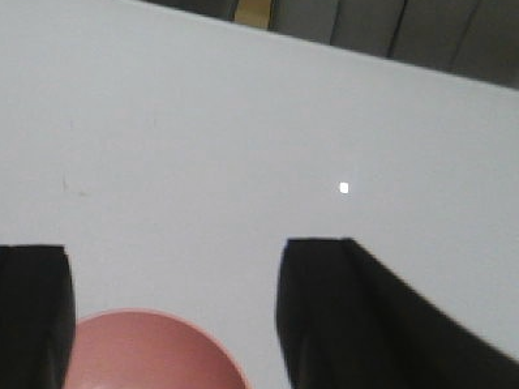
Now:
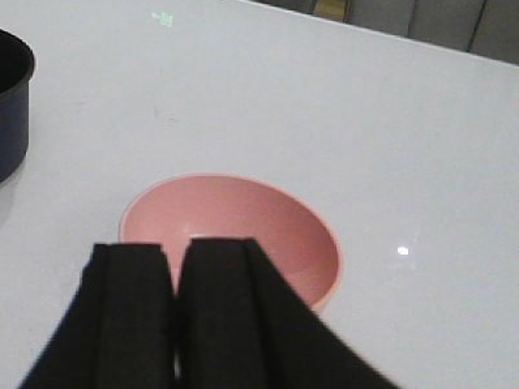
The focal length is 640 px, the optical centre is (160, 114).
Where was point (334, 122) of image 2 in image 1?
[257, 172]
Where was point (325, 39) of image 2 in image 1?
[248, 55]
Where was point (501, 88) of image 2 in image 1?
[428, 103]
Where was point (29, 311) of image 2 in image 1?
out of view
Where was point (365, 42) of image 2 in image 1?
[290, 54]
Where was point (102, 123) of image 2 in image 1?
[2, 207]
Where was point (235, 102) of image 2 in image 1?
[151, 157]
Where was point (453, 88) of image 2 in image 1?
[379, 109]
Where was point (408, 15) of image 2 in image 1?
out of view
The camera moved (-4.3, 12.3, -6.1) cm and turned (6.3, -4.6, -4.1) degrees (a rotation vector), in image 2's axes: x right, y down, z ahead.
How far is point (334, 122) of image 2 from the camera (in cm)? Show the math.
In image 1: (257, 172)
Lens distortion: small
Corrected for the turn = (257, 172) rotated by (-6.3, 4.6, 4.1) degrees = (305, 254)
Parallax in y = 254 - 122 = 132 px
Pixels from centre = 254 - 114 = 140 px
Depth = (focal length × move down - pixels from centre × move ahead) / parallax = (640 × 12.3 - 140 × (-6.1)) / 132 = (7872 - (-854)) / 132 = 8726 / 132 = 66.1 cm
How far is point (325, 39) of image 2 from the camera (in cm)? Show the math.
In image 1: (248, 55)
Lens distortion: small
Corrected for the turn = (248, 55) rotated by (-6.3, 4.6, 4.1) degrees = (302, 134)
Parallax in y = 134 - 39 = 95 px
Pixels from centre = 134 - 114 = 20 px
Depth = (focal length × move down - pixels from centre × move ahead) / parallax = (640 × 12.3 - 20 × (-6.1)) / 95 = (7872 - (-122)) / 95 = 7994 / 95 = 84.1 cm
